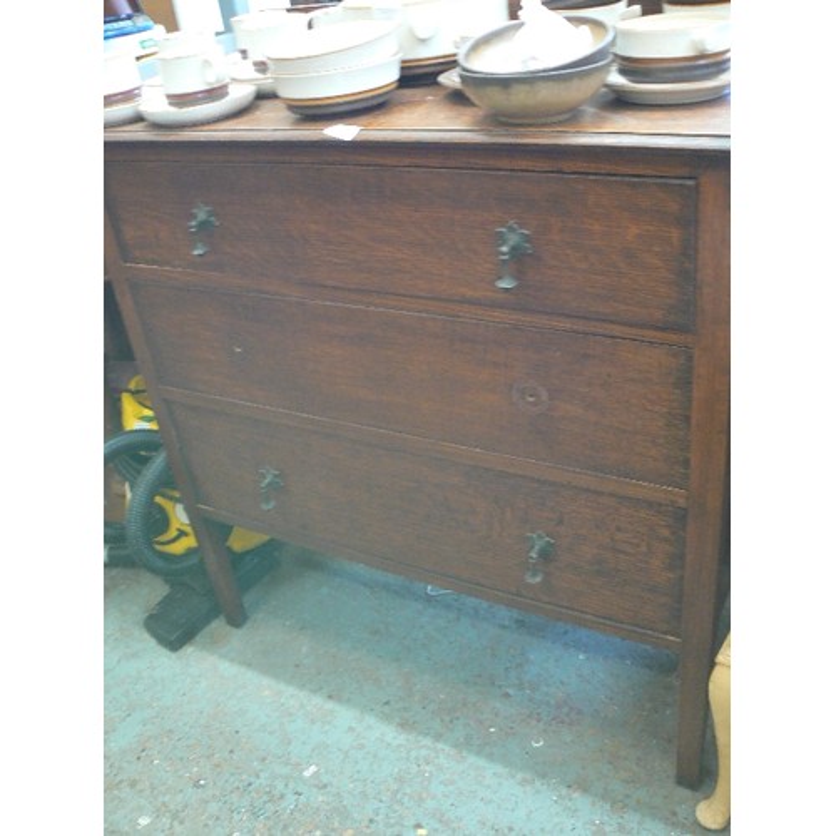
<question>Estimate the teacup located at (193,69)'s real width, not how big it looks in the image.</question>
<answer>0.3 feet</answer>
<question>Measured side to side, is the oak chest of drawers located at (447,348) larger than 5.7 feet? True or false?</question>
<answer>false</answer>
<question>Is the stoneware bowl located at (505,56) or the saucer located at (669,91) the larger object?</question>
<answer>the stoneware bowl</answer>
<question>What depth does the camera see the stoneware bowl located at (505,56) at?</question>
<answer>5.1 feet</answer>
